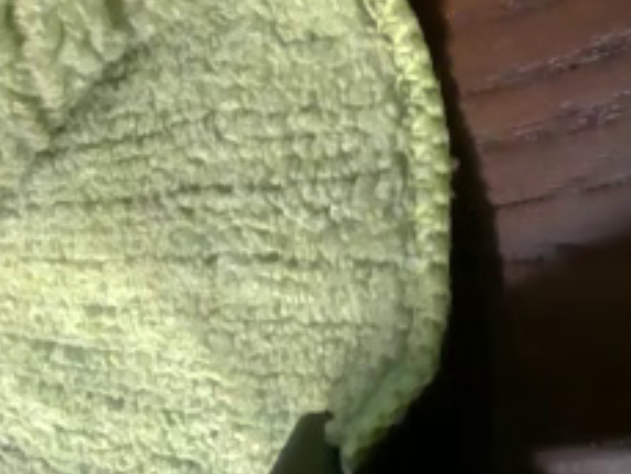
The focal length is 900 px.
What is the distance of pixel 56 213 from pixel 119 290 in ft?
0.043

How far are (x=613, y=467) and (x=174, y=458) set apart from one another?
6.0 cm

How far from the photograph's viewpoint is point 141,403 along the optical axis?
118mm

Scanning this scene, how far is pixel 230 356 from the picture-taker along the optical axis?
10.3 centimetres

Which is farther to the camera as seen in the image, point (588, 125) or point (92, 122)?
point (92, 122)

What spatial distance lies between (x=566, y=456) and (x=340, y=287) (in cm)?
2.6

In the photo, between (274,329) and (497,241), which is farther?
(274,329)

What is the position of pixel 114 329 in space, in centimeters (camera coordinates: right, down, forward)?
(-2.5, 1.1, 11.7)

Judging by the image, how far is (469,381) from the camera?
3.29 inches

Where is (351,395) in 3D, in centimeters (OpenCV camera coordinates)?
(0.4, 1.5, 9.0)

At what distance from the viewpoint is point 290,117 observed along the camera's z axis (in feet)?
0.283

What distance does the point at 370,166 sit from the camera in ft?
0.268

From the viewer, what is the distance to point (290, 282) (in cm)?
9.3

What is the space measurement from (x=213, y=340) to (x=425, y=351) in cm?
3.1

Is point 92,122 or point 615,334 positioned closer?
point 615,334

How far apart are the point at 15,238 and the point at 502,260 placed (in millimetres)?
74

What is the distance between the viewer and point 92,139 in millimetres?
105

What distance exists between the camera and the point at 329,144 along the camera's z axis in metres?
0.084

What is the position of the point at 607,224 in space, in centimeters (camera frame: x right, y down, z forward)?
(2.3, -0.1, 6.8)

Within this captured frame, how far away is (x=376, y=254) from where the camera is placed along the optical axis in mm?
84
